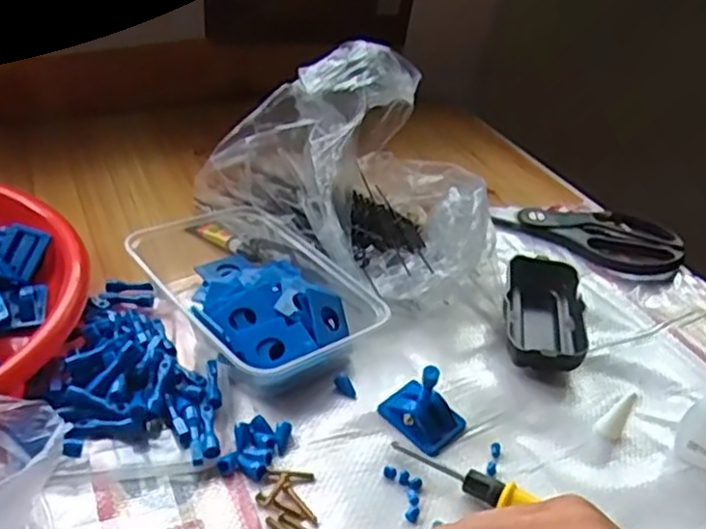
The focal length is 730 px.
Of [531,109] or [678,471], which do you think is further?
[531,109]

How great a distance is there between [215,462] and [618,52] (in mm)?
1226

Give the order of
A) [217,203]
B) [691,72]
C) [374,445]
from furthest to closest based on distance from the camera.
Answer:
[691,72] > [217,203] > [374,445]

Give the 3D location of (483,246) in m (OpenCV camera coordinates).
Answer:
(0.093, -0.013, 0.519)

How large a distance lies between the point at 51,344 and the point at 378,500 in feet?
0.724

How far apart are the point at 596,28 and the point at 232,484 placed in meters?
1.209

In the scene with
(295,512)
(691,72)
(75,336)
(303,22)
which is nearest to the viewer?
(295,512)

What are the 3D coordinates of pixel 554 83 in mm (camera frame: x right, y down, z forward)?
(401, -360, 1448)

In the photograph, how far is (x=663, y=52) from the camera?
1329 mm

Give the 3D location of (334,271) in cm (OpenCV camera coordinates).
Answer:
(-1.3, 0.5, 50.9)

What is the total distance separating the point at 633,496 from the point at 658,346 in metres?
0.149

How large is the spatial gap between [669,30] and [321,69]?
97.9 cm

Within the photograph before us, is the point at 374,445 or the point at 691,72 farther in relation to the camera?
the point at 691,72

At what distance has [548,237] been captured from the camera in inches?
24.27

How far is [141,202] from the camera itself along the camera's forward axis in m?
0.641

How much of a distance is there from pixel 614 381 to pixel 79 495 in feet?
1.107

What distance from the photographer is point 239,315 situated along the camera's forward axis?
18.48 inches

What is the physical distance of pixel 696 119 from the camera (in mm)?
1357

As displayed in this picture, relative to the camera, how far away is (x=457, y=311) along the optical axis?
0.520 metres

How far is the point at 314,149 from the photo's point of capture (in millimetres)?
526

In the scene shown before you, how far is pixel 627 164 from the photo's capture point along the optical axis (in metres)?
1.460

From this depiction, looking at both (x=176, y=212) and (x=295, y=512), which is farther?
(x=176, y=212)

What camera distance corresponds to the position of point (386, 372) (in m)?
0.475
